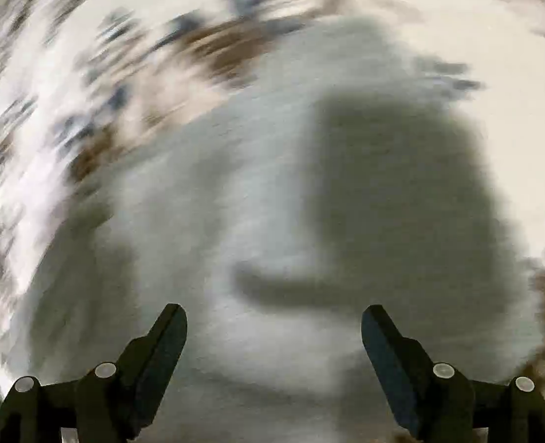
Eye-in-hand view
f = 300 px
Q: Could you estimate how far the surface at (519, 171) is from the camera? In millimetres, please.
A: 166 mm.
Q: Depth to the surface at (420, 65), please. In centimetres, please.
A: 19.8 cm.
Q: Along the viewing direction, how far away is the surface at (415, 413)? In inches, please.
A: 2.4 in.
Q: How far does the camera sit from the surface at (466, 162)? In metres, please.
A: 0.175 m.
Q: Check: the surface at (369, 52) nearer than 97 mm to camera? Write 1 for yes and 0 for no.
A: 0
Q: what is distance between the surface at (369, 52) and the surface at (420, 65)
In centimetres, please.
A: 4.2 cm.
